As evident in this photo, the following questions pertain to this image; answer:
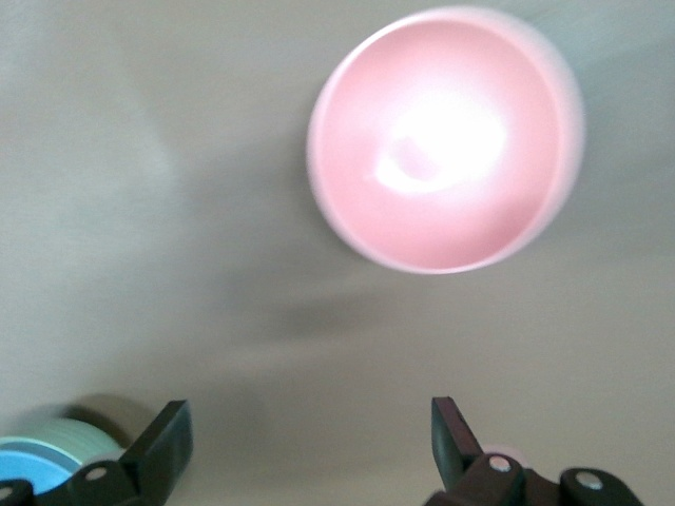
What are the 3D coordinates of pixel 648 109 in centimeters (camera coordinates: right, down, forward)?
(19.0, -9.0, 25.0)

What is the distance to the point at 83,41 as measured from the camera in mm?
282

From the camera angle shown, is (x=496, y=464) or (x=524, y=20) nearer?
(x=496, y=464)

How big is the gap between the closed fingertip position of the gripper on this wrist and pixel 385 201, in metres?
0.147

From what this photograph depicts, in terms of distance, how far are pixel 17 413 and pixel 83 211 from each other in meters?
0.236

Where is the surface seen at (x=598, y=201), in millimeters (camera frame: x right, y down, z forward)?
(173, -35, 271)

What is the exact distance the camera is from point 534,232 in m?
0.223

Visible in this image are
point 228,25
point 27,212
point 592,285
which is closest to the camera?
point 228,25

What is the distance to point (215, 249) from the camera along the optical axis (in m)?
0.317

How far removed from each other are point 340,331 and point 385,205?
0.113 meters

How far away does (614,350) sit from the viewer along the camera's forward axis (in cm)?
29.9

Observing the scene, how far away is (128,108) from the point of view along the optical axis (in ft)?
0.957

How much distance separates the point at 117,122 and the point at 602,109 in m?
0.330

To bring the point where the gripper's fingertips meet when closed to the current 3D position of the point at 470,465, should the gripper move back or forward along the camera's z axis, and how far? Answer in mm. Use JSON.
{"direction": "back", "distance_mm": 54}

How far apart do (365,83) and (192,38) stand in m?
0.129

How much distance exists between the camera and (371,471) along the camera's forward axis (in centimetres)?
36.1

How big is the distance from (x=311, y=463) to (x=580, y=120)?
1.133ft

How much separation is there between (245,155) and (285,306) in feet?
0.391

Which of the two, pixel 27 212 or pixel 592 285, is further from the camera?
pixel 27 212

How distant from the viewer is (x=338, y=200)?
0.247m

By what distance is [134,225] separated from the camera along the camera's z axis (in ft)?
1.048

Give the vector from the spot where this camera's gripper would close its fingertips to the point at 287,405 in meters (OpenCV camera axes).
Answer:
(-0.035, 0.071, 0.189)

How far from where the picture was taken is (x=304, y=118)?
276 mm

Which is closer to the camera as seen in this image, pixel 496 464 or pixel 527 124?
pixel 496 464

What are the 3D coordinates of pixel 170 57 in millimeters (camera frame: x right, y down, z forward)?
(-116, -135, 277)

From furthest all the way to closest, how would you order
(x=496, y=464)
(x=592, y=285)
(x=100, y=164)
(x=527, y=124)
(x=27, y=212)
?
(x=27, y=212), (x=100, y=164), (x=592, y=285), (x=527, y=124), (x=496, y=464)

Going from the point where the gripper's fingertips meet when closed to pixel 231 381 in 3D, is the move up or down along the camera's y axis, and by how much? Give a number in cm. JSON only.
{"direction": "down", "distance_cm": 5.0}
